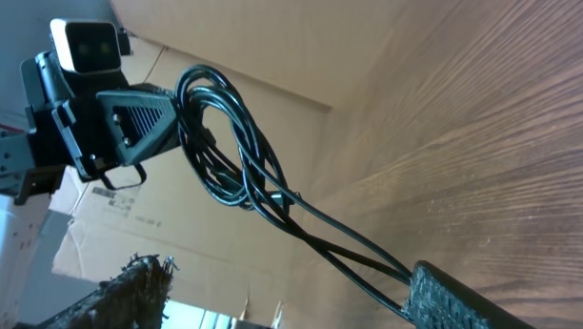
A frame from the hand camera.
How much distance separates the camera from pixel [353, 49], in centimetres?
80.3 cm
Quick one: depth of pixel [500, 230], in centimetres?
25.4 cm
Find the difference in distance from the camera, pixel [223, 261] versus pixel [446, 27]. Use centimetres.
50.0 cm
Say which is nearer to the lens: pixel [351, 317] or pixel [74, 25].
Pixel [74, 25]
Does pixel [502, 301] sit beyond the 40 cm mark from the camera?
No
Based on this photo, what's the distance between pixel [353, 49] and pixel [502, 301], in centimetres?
70.0 cm
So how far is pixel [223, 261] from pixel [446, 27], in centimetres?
82.5 cm
